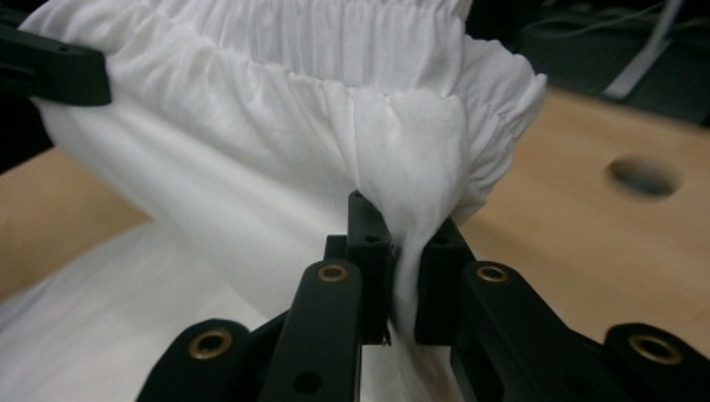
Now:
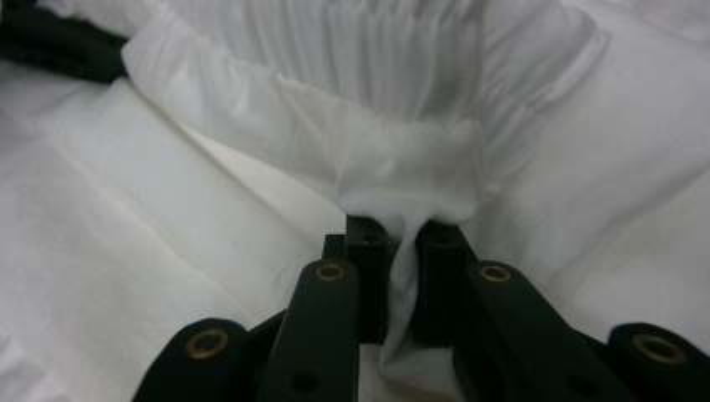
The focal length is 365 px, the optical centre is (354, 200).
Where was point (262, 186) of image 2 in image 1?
hidden
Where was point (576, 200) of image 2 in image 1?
hidden
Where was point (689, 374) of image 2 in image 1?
on the gripper
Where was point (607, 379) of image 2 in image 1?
on the gripper
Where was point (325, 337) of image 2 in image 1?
on the gripper
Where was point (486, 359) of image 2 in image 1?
on the gripper
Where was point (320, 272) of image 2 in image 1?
on the gripper
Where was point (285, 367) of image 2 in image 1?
on the gripper
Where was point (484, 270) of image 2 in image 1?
on the gripper
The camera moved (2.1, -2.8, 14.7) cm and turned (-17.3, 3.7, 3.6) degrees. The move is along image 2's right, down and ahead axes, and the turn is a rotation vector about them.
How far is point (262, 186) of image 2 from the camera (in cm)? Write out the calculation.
In image 1: hidden, so can't triangulate
Estimated depth: about 12.9 cm
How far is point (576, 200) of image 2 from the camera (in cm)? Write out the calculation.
In image 1: hidden, so can't triangulate
Estimated depth: about 11.3 cm
